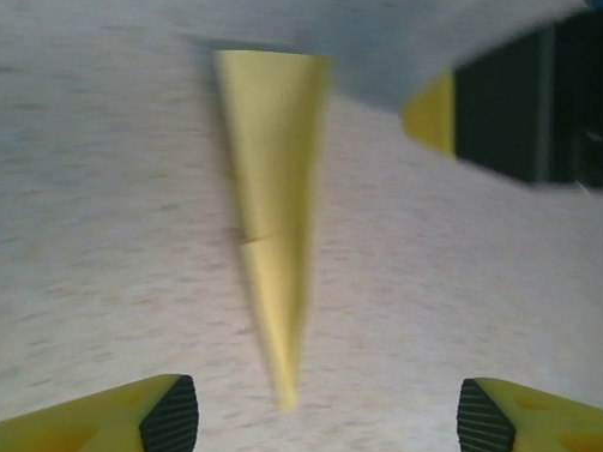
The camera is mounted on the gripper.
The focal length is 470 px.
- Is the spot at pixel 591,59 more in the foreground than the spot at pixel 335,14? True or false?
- true
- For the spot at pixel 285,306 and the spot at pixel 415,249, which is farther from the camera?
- the spot at pixel 415,249
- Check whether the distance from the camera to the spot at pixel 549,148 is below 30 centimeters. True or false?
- true
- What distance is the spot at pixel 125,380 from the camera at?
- 20.9 centimeters
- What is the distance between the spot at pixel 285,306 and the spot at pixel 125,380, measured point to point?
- 8.7 centimeters
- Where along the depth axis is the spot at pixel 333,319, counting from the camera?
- 27.9 centimeters
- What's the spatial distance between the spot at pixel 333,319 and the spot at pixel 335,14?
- 20.8 centimeters
